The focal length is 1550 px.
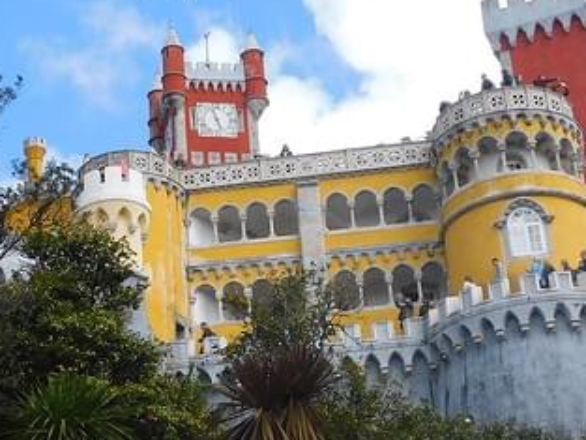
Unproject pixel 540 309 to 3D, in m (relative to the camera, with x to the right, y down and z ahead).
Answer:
(7.82, 2.84, 50.08)

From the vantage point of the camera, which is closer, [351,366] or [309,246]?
[351,366]

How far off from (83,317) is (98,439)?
27.2ft

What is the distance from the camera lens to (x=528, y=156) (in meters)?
56.8

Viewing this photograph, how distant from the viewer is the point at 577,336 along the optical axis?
49.7 metres

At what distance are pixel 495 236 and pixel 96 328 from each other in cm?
2941

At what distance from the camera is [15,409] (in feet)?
80.1

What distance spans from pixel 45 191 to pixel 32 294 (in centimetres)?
269

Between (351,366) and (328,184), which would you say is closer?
(351,366)

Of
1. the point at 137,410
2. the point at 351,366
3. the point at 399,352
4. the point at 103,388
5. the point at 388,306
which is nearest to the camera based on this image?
the point at 103,388

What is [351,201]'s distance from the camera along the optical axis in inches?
2534

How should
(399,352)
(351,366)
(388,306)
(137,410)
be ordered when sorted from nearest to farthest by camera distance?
(137,410) → (351,366) → (399,352) → (388,306)

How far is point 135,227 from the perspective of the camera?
173ft

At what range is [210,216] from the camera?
212 feet

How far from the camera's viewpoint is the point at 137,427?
28.6 m

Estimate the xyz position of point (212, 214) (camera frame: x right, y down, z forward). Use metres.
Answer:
(-3.35, -0.23, 64.60)

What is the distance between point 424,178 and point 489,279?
9129mm

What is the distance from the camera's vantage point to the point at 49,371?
92.8 ft

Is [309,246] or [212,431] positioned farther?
[309,246]

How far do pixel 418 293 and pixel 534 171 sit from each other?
307 inches

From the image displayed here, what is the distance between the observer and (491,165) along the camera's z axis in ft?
189

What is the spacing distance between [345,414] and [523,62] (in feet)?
124

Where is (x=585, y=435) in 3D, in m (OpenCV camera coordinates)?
(7.65, 5.64, 41.67)
